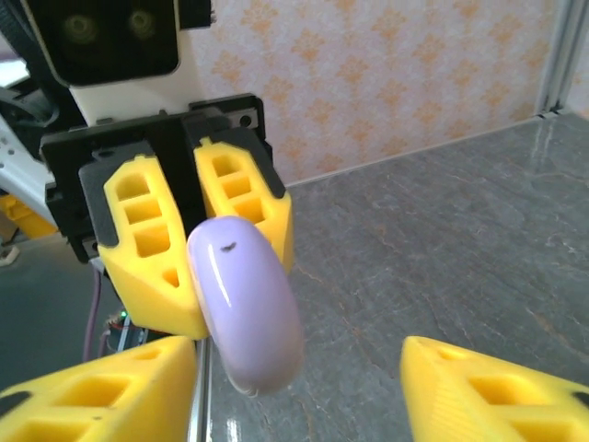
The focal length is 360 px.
Should the end effector go left or right so it's aligned with the case @ column 248, row 304?
=> left
up or down, tool frame, gripper line to the case @ column 248, row 304, how far
Use mm.
=> 14 mm up
